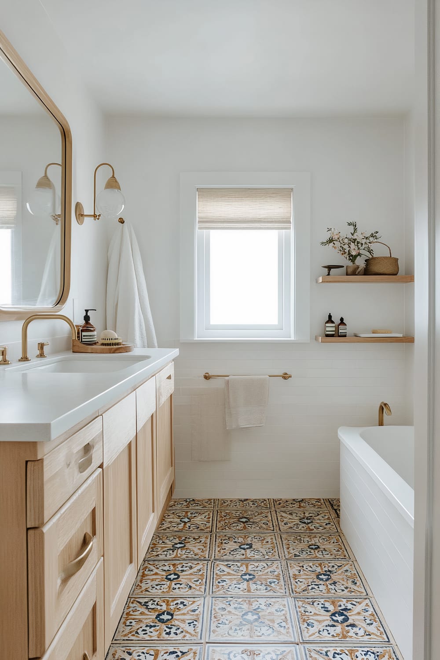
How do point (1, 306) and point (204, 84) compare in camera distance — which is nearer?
point (1, 306)

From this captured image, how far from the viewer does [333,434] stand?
3.18m

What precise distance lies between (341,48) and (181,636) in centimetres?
268

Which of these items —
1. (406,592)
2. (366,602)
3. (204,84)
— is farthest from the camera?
(204,84)

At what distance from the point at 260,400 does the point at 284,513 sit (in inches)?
27.3

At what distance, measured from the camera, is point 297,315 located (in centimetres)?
314

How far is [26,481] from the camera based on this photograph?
0.90m

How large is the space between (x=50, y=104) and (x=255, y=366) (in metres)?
1.88

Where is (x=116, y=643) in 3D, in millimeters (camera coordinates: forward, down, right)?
(1765, 1143, -376)

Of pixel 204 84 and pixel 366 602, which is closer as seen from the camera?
pixel 366 602

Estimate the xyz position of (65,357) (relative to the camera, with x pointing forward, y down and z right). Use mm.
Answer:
(2170, 125, -694)

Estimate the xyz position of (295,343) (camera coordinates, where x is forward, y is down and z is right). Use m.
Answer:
(3.16, 0.09, 0.49)

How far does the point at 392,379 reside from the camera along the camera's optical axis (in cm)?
317

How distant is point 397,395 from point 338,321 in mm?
617

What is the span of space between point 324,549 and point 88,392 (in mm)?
1812

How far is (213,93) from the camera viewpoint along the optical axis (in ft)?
9.23

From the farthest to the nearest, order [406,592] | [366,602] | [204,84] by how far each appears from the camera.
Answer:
[204,84] > [366,602] > [406,592]

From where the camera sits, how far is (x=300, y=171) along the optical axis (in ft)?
10.3

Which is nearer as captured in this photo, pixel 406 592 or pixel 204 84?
pixel 406 592

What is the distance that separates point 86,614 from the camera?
3.89 feet

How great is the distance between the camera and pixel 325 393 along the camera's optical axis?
3168 mm

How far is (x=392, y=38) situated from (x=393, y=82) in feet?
1.41

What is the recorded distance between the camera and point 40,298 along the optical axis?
2098 mm
